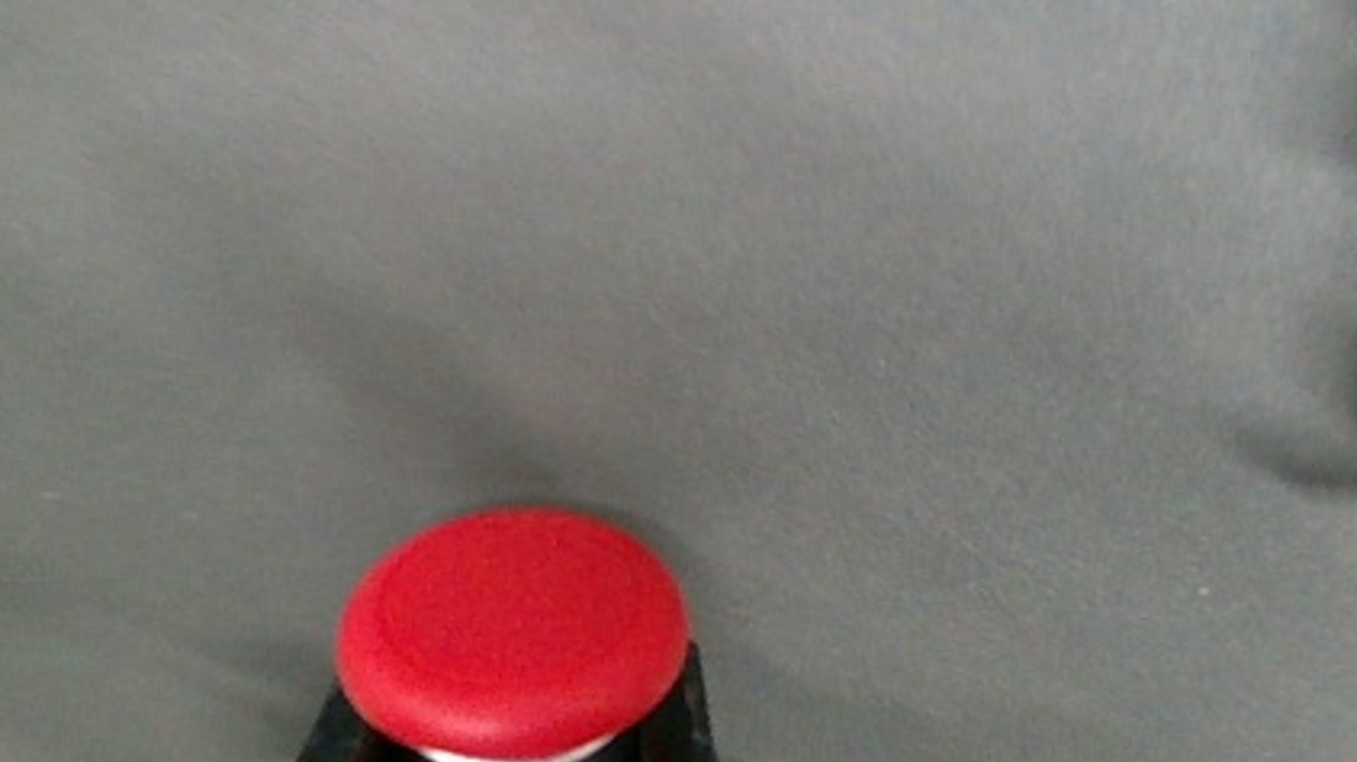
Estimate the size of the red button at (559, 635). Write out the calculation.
True size: about 3.9 cm
Edge pixels: (339, 635), (686, 635)
Size in the image = 686 - 339 = 347 px
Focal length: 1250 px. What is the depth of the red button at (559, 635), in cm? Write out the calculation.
Distance = focal length * true size / size in the image = 1250 * 3.9 / 347 = 14.0 cm
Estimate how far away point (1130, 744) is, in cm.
16.9
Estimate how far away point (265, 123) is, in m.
0.146
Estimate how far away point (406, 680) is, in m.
0.131
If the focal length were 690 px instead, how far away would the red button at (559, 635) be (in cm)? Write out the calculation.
Distance = focal length * true size / size in the image = 690 * 3.9 / 347 = 7.8 cm
